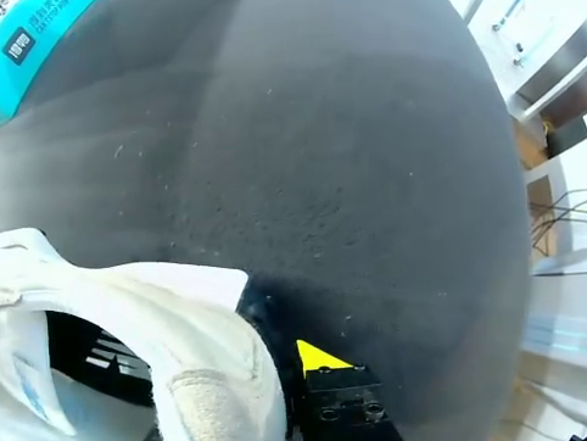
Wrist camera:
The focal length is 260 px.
If I'm looking through this camera, how far away is pixel (436,229)? 0.160 meters
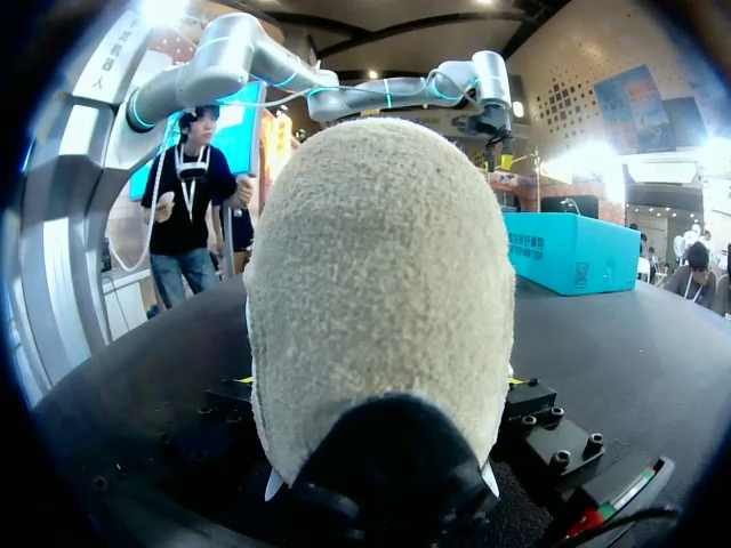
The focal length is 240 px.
If I'm looking through this camera, how far away is pixel (278,323)? 0.046 meters
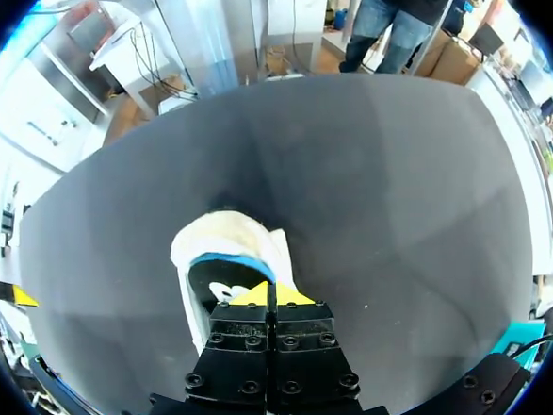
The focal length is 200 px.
If I'm looking through this camera, how far away is pixel (139,255)? 0.211 meters
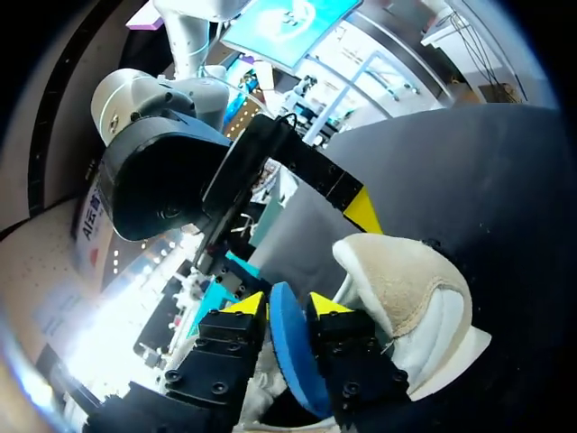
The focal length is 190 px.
If I'm looking through this camera, how far away is pixel (364,289)? 0.061 meters
